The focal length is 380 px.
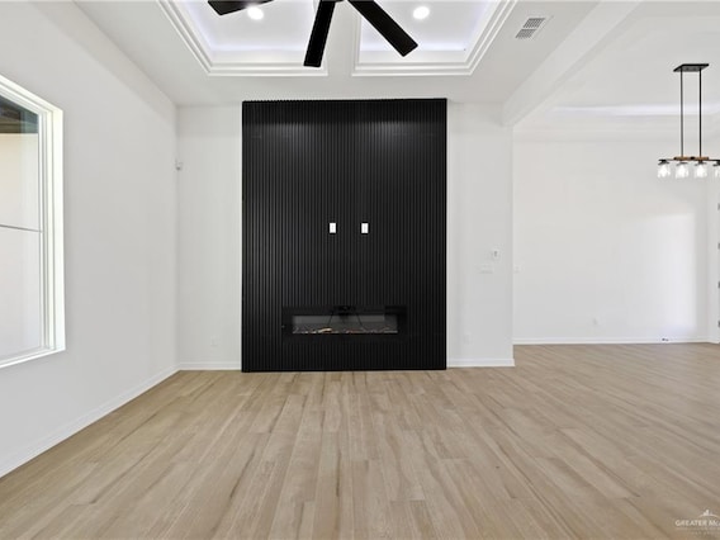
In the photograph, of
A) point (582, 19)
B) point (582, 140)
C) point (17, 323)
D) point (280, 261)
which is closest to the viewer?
point (17, 323)

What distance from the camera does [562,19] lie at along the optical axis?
3.11 metres

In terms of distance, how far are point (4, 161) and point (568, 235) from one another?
697 centimetres

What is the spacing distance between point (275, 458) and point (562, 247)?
5.73 meters

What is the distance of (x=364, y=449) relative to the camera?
2.48 metres

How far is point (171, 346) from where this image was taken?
434 cm

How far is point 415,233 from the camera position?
15.1ft

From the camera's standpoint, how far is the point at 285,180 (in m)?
4.52

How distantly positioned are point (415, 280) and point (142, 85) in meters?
3.60

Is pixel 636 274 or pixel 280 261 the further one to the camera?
pixel 636 274

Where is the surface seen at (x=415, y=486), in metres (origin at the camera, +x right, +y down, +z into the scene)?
(0.29, 1.17, 2.06)

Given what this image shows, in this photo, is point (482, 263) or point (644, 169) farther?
point (644, 169)

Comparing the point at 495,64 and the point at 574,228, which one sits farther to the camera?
the point at 574,228

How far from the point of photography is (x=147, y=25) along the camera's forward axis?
9.91ft

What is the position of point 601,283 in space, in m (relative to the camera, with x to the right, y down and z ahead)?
(3.93, 0.22, 6.39)

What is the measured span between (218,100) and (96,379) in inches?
131

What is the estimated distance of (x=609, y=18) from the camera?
2938 millimetres

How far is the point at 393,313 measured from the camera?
15.3 ft

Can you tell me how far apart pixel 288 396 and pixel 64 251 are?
2189 mm

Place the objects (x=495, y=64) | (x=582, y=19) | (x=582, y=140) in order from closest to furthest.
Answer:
1. (x=582, y=19)
2. (x=495, y=64)
3. (x=582, y=140)

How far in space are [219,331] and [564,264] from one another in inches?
213

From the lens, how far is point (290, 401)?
11.3ft

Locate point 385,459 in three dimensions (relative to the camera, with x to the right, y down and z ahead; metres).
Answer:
(0.16, 1.17, 2.34)
